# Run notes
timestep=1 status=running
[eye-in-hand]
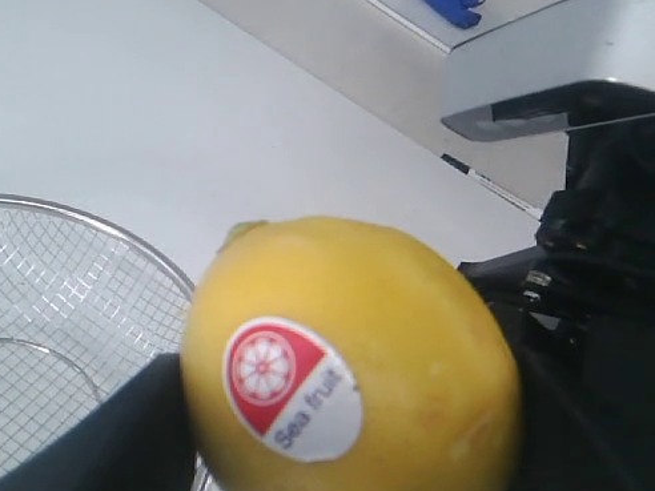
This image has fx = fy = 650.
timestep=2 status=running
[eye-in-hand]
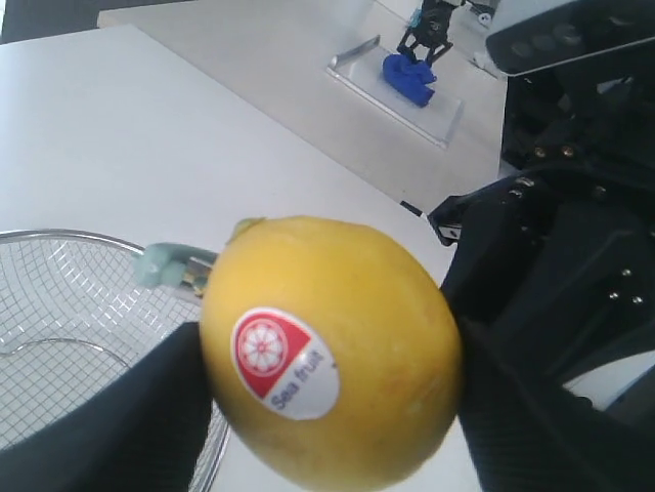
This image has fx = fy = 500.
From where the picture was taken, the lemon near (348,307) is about 0.094m away.
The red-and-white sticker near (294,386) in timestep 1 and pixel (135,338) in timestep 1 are 0.294m apart.
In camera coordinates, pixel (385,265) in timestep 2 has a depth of 0.102m.
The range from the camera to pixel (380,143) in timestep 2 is 0.908m.
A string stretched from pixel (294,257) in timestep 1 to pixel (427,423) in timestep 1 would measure 0.031m.
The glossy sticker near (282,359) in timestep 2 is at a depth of 0.093m.
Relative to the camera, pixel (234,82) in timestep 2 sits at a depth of 0.801m.
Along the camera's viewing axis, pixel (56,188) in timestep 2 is 0.463m out.
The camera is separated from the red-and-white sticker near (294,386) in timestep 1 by 0.092m.
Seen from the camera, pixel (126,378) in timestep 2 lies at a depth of 0.089m.
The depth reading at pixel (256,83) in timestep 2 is 0.839m.
